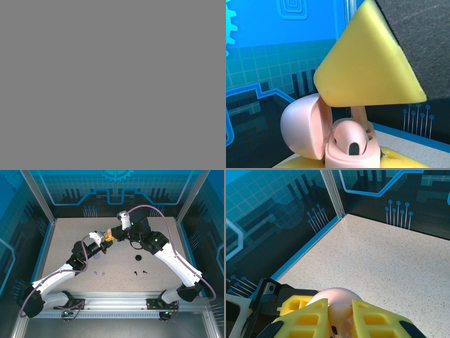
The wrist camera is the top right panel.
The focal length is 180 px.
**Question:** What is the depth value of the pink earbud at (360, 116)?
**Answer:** 7.5 centimetres

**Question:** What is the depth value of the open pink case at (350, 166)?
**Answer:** 5.4 centimetres

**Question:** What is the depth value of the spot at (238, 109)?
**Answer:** 53.0 centimetres

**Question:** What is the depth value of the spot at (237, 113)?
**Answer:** 53.0 centimetres

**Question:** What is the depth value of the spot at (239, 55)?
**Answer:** 52.3 centimetres

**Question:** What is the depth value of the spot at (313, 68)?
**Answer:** 71.8 centimetres

